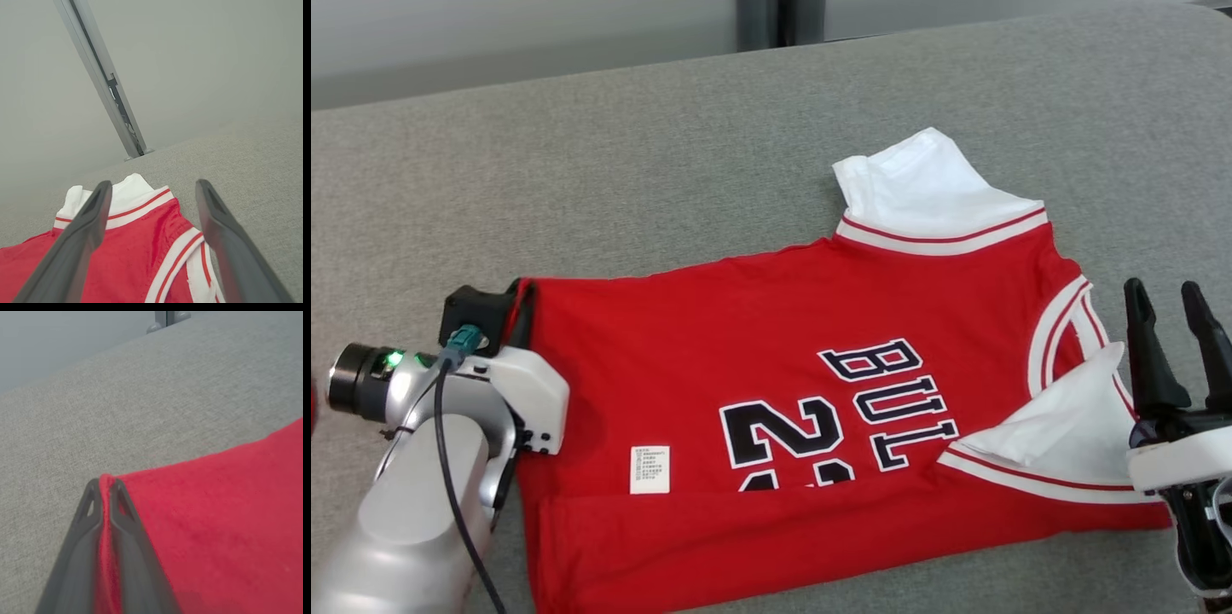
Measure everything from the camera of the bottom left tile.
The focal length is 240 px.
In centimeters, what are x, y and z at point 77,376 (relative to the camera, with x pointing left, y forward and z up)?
(7.2, 22.2, 8.4)

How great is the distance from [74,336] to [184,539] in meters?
0.489

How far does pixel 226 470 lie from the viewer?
0.124m

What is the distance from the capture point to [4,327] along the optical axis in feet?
1.246

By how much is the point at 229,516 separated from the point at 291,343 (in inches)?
6.49

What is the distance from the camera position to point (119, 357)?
23.5 cm

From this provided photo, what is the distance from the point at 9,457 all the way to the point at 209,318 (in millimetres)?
247

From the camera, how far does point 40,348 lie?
17.27 inches

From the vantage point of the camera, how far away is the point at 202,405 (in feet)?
0.533

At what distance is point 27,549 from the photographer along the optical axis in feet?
0.366

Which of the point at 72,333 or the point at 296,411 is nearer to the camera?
the point at 296,411

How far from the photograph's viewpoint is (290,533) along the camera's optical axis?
0.345 feet

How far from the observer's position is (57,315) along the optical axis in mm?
414

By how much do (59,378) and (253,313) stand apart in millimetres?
208

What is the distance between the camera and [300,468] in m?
0.123

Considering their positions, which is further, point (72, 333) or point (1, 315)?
point (72, 333)

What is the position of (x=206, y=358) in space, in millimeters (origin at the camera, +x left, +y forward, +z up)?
(-44, 201, 85)

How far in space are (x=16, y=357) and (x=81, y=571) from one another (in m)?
0.503

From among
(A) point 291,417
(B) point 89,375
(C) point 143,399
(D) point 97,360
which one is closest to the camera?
(A) point 291,417

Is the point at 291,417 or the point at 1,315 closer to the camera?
the point at 291,417

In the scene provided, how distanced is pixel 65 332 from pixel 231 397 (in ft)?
1.377

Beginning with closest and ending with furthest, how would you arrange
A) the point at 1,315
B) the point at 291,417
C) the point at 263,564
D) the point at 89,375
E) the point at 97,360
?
the point at 263,564 → the point at 291,417 → the point at 89,375 → the point at 97,360 → the point at 1,315

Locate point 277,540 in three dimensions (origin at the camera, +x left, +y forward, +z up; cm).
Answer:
(-4.9, 10.3, -3.1)
